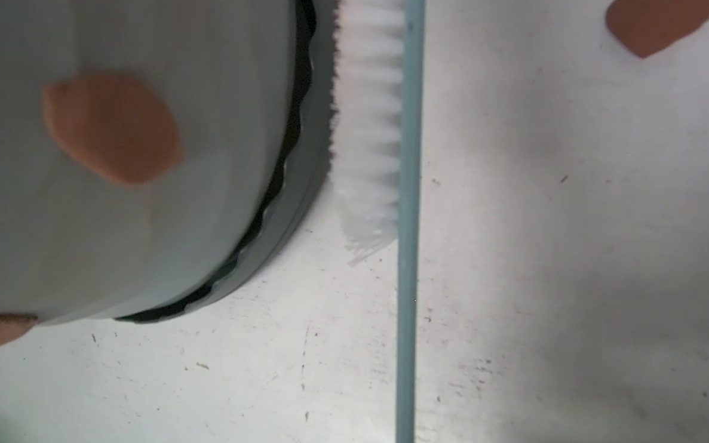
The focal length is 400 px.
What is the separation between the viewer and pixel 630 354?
11.0 centimetres

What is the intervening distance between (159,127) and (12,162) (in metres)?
0.031

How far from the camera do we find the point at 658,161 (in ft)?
0.369

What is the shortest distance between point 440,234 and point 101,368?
8.89 inches

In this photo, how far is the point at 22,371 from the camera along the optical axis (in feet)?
0.979

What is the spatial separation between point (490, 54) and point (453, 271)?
0.071 m

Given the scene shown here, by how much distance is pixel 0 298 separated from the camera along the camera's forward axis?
0.340 ft

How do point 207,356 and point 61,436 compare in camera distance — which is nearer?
point 207,356

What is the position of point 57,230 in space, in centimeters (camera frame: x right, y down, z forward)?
(-7.0, 0.3, 10.3)

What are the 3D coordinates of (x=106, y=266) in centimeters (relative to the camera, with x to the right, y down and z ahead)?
(-6.9, 1.3, 12.0)

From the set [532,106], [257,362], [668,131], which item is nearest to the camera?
[668,131]

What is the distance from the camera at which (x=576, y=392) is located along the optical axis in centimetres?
11.7

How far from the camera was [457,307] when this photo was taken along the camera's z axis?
0.139 meters

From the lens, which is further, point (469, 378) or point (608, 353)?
point (469, 378)

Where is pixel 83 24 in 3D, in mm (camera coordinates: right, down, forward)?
(-57, -38, 96)

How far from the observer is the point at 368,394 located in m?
0.155

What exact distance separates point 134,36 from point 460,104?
99 millimetres

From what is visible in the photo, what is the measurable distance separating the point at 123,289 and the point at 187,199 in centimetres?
3.5

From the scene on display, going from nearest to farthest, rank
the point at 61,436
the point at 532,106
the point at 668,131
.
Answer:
1. the point at 668,131
2. the point at 532,106
3. the point at 61,436

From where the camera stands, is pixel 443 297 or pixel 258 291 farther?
pixel 258 291

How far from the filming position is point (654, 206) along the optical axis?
112 millimetres

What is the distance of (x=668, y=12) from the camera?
0.373 feet
